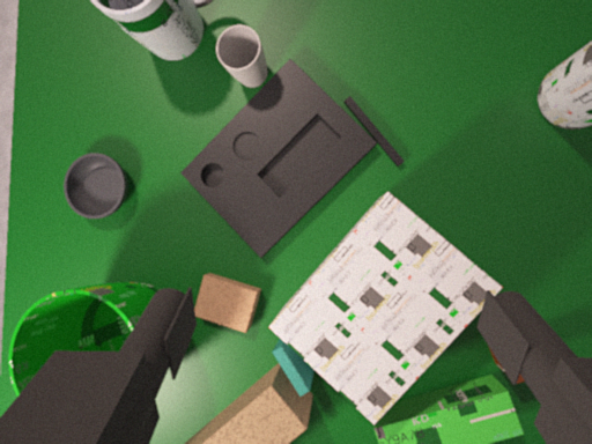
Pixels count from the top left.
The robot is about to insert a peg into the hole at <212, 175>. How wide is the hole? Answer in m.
0.030 m

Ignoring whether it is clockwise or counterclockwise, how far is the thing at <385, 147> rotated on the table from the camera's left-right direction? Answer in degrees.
52 degrees

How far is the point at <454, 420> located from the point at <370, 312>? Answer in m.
0.158 m

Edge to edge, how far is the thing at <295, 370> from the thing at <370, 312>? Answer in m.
0.013 m

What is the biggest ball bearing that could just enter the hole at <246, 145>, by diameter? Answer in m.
0.035 m

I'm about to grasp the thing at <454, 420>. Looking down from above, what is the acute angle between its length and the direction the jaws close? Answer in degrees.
20 degrees

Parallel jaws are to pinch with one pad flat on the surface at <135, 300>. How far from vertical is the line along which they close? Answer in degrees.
86 degrees

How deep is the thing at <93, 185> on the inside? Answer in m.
0.020 m

